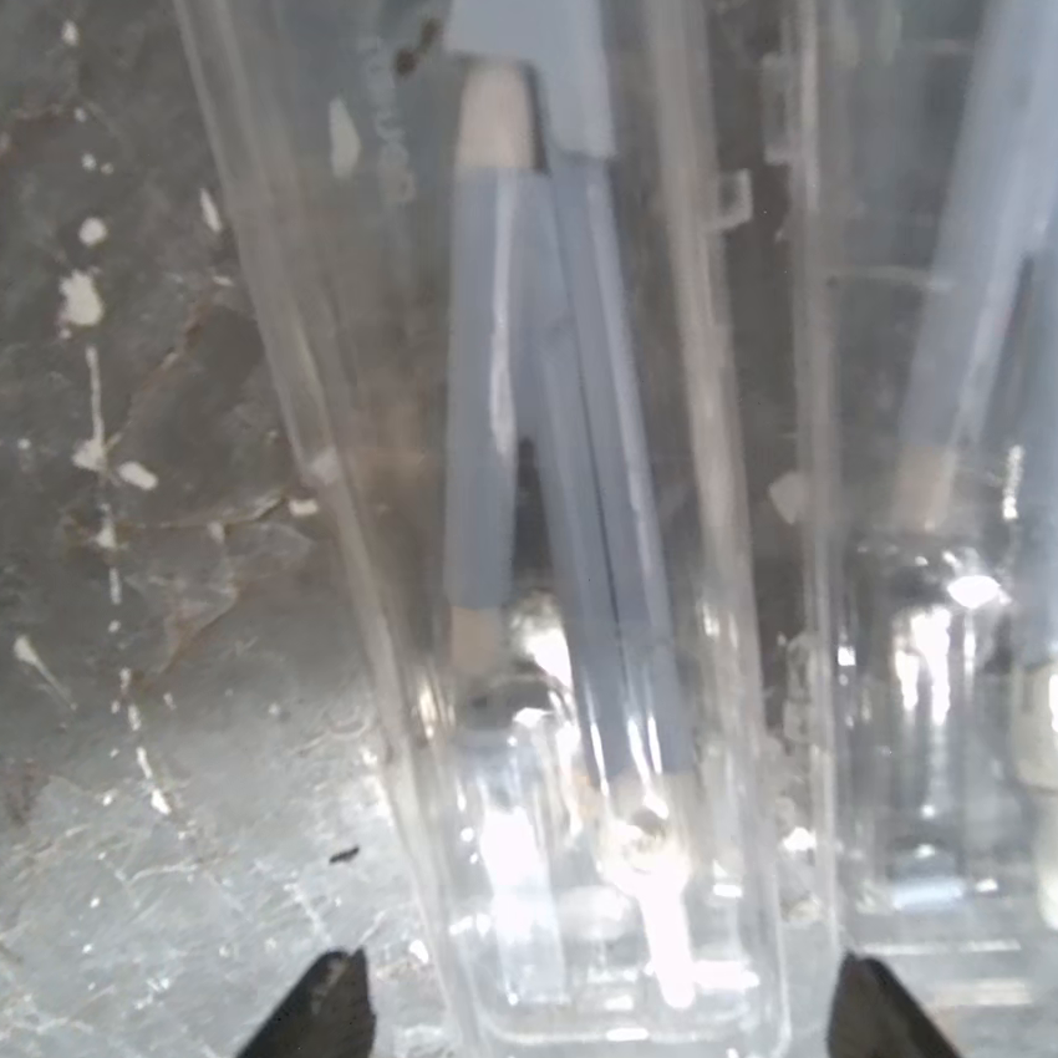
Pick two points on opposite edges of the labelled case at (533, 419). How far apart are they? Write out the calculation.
Physical size ~ 5.2 cm
Endpoints: (295, 442), (735, 401)
Size in pixels = sqrt((735 - 295)**2 + (442 - 401)**2) = 442 px
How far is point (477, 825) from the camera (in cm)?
11.7
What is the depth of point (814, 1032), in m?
0.126
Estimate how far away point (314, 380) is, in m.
0.097
